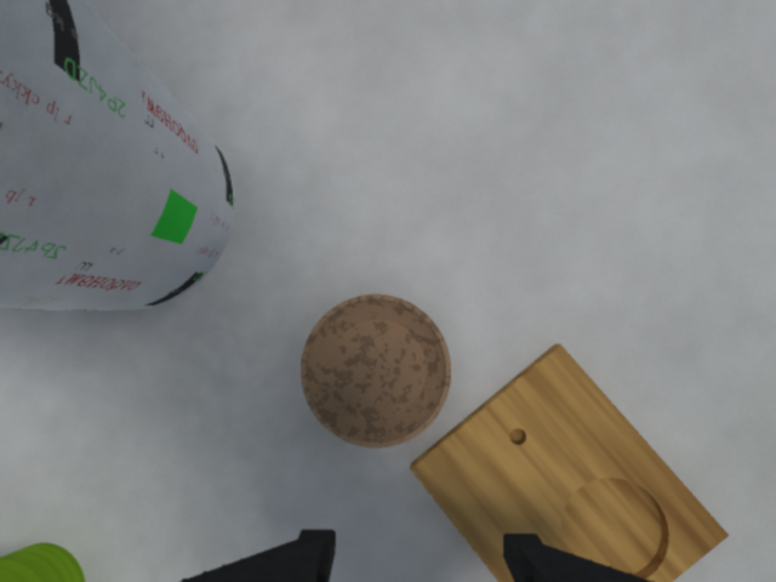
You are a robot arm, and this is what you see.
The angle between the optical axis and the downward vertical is 8 deg.
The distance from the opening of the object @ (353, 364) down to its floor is 0.01m.
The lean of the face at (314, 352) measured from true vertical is 37 deg.
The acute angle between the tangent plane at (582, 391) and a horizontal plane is 0 deg.
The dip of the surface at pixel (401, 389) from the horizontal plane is 0 deg.
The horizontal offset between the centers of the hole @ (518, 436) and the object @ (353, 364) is 0.06m.
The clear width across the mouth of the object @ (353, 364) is 0.06m.
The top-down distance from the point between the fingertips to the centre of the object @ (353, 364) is 0.05m.
